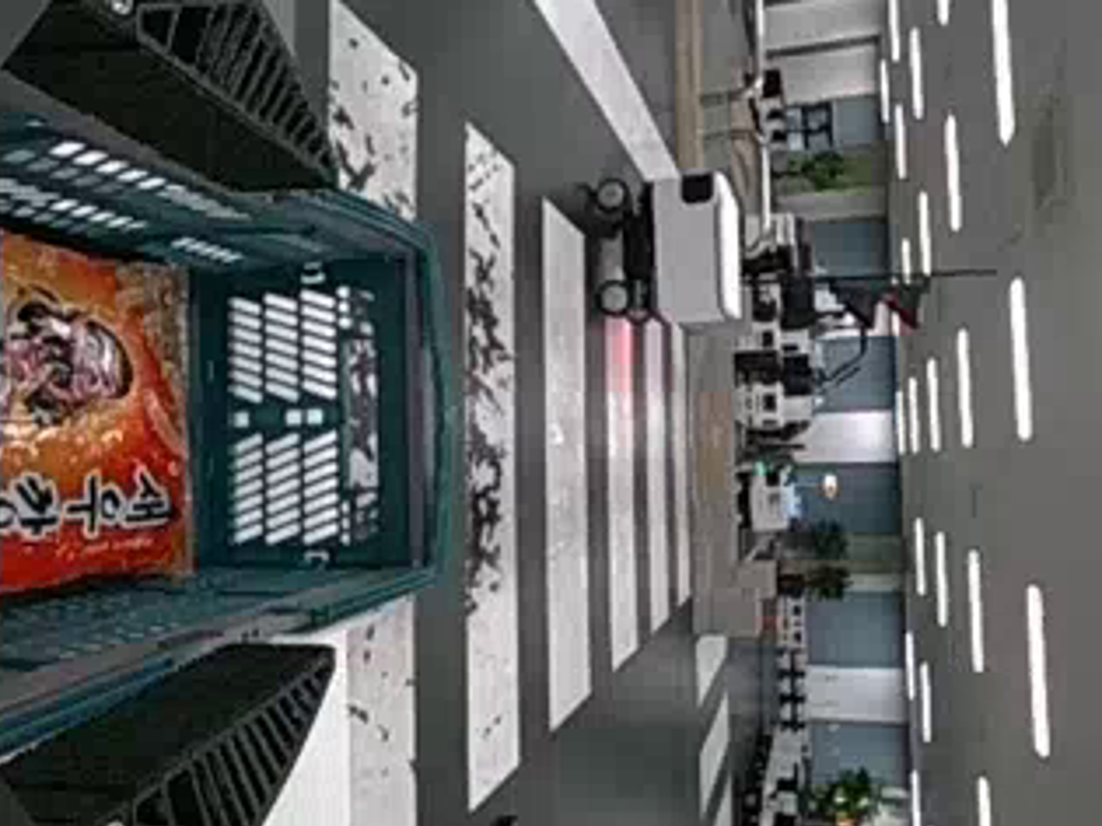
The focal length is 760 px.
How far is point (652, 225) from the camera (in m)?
4.02
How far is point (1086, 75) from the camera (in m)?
4.41
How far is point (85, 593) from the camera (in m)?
0.37
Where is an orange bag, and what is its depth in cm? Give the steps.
Position in the image: (89, 411)
Edge pixels: (89, 253), (89, 579)
Size in the image = 579 - 253 = 326 px
Real size ~ 15.5 cm
Distance from the camera = focal length * real size / size in the image = 760 * 15.5 / 326 = 36.1 cm
